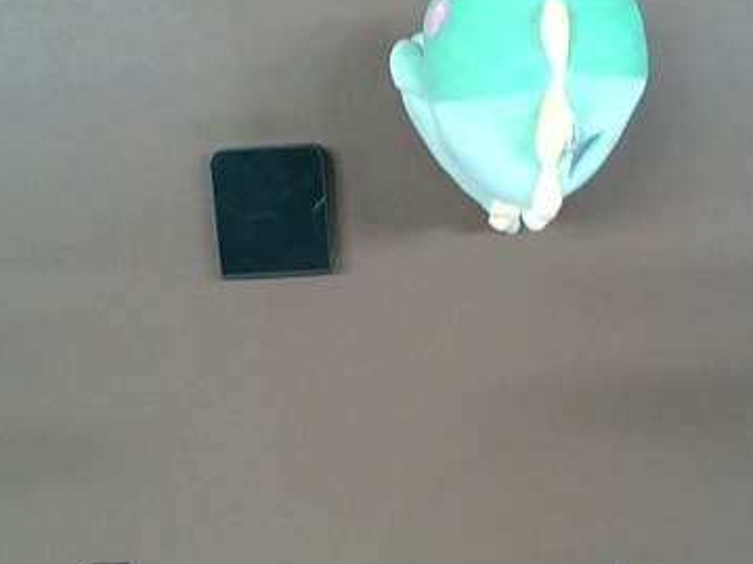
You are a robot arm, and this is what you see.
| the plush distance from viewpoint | 13.4 inches |
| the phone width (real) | 3.0 inches |
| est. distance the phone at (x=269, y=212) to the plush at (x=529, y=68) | 9.4 inches |
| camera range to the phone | 20.7 inches |
